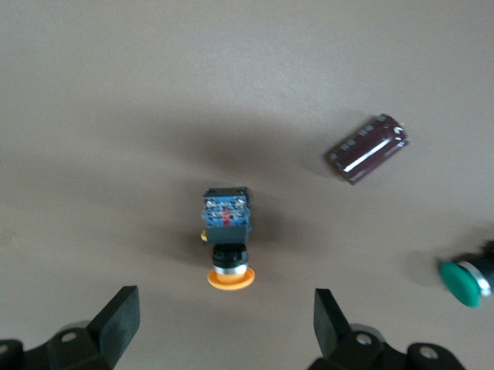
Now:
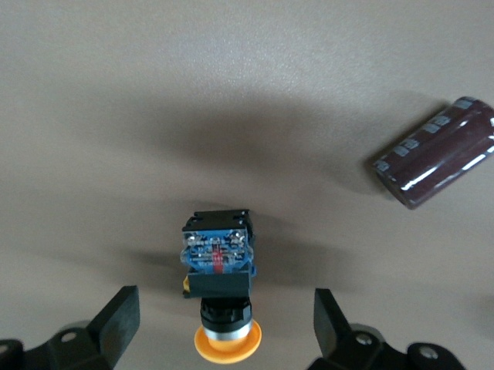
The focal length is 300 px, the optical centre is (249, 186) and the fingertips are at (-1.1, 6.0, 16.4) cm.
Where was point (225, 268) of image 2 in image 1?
[231, 223]
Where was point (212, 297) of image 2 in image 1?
[222, 243]
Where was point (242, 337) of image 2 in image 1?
[241, 273]
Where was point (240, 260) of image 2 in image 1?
[241, 217]
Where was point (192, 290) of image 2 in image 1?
[208, 239]
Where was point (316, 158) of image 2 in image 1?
[291, 153]
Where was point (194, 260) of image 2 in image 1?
[210, 217]
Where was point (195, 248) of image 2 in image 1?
[211, 209]
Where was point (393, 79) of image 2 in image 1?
[341, 101]
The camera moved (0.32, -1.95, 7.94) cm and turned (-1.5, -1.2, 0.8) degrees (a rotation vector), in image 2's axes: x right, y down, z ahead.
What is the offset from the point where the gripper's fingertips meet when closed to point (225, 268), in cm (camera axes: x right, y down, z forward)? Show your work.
In image 1: (231, 223)
Lens distortion: small
Without the rotation = (231, 223) rotated by (1.5, 1.2, -0.8) degrees = (238, 215)
Shift in y = 215 − 268 = -53 px
Pixels from centre = 215 − 186 = 29 px
Depth = (focal length × move down − pixels from centre × move ahead) / shift = (300 × (-1.95) − 29 × 7.94) / (-53) = (-585 − 230.26) / (-53) = -815.26 / (-53) = 15.4 cm
Right of the camera = (x − centre x) × depth / focal length = (225 − 249) × 15.4 / 300 = -1.2 cm
Down from the camera = (y − centre y) × depth / focal length = (268 − 186) × 15.4 / 300 = 4.2 cm
From the fingertips = (right, down, depth) − fingertips = (-1.2, 4.2, 15.4) − (-1.1, 6.0, 16.4) = (-0.1, -1.8, -1.0) cm
Between the fingers? no
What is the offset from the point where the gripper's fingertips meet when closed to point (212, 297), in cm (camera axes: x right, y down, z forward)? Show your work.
In image 1: (222, 243)
Lens distortion: small
Without the rotation = (222, 243) rotated by (1.5, 1.2, -0.8) degrees = (229, 235)
Shift in y = 235 − 297 = -62 px
Pixels from centre = 235 − 186 = 49 px
Depth = (focal length × move down − pixels from centre × move ahead) / shift = (300 × (-1.95) − 49 × 7.94) / (-62) = (-585 − 389.06) / (-62) = -974.06 / (-62) = 15.7 cm
Right of the camera = (x − centre x) × depth / focal length = (212 − 249) × 15.7 / 300 = -1.9 cm
Down from the camera = (y − centre y) × depth / focal length = (297 − 186) × 15.7 / 300 = 5.8 cm
From the fingertips = (right, down, depth) − fingertips = (-1.9, 5.8, 15.7) − (-1.1, 6.0, 16.4) = (-0.8, -0.2, -0.7) cm
Between the fingers? yes
